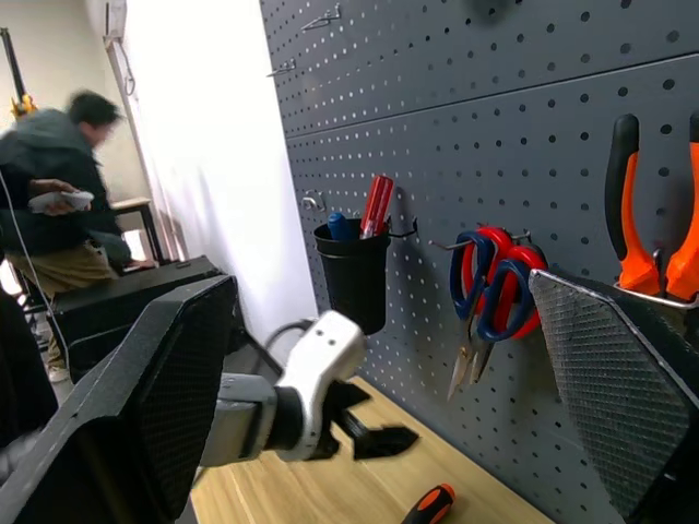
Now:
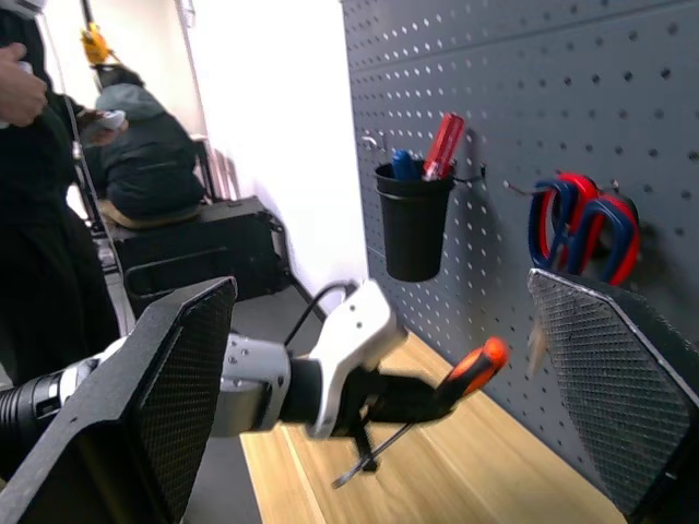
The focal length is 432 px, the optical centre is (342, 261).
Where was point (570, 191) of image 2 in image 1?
[486, 244]
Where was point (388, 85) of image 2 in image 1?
[322, 149]
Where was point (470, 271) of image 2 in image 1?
[414, 319]
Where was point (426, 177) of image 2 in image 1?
[363, 235]
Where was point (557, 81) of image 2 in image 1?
[470, 145]
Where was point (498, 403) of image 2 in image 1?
[455, 447]
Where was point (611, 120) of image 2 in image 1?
[516, 178]
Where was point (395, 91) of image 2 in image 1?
[330, 154]
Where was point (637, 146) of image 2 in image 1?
[540, 200]
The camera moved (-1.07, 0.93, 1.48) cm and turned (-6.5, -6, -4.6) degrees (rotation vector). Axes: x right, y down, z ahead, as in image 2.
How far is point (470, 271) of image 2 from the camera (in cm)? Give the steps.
Same point in image 1: (414, 319)
Lens distortion: small
Corrected for the turn = (414, 319) rotated by (6.5, 6, 4.6) degrees = (458, 278)
Parallax in x = 458 − 470 = -12 px
Pixels from centre = 458 − 342 = 116 px
Depth = (focal length × move right − pixels from centre × move ahead) ÷ parallax = (432 × (-1.07) − 116 × 1.48) ÷ (-12) = (-462.24 − 171.68) ÷ (-12) = -633.92 ÷ (-12) = 52.8 cm
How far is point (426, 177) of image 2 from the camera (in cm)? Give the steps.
Same point in image 1: (363, 235)
Lens distortion: small
Corrected for the turn = (363, 235) rotated by (6.5, 6, 4.6) degrees = (413, 188)
Parallax in x = 413 − 426 = -13 px
Pixels from centre = 413 − 342 = 71 px
Depth = (focal length × move right − pixels from centre × move ahead) ÷ parallax = (432 × (-1.07) − 71 × 1.48) ÷ (-13) = (-462.24 − 105.08) ÷ (-13) = -567.32 ÷ (-13) = 43.6 cm
